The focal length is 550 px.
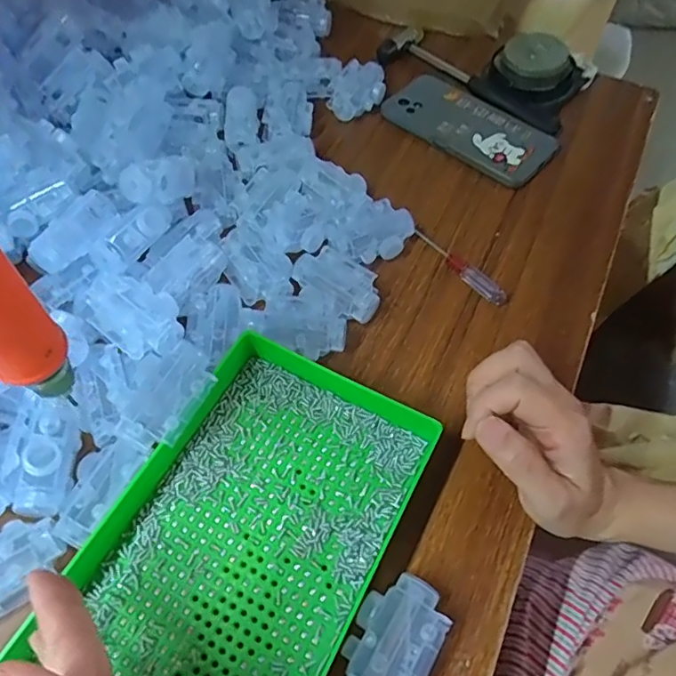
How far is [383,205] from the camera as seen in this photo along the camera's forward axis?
0.451 m

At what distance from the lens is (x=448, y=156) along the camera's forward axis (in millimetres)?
520

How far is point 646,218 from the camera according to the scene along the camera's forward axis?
2.149 ft

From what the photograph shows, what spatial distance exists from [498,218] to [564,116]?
15.2 centimetres

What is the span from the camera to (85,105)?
1.521ft

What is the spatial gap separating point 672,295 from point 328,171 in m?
0.847

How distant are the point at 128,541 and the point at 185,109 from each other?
1.246ft

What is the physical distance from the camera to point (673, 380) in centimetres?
112.5

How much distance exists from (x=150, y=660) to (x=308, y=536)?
105mm

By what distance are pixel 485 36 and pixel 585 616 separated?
0.586 metres

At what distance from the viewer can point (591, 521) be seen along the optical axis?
1.032 ft

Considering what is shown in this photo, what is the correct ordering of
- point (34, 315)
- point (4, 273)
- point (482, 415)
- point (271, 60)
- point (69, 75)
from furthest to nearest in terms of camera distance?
point (271, 60) > point (69, 75) > point (482, 415) > point (34, 315) > point (4, 273)

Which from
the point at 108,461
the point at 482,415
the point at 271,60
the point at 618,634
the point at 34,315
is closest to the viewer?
the point at 34,315

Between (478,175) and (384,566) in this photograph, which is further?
(478,175)

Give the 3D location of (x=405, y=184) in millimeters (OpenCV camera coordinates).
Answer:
(61, -140, 500)

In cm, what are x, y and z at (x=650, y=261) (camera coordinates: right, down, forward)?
(37.3, -9.1, 65.2)

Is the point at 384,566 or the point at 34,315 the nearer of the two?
the point at 34,315

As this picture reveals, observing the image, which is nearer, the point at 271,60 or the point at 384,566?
the point at 384,566

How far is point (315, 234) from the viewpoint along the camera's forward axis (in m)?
0.439

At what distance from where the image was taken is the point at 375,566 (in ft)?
1.041

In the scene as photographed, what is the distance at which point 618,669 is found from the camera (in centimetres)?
38.2

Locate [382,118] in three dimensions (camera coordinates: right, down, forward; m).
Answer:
(0.044, -0.218, 0.544)

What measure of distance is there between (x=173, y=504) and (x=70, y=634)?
0.376 ft
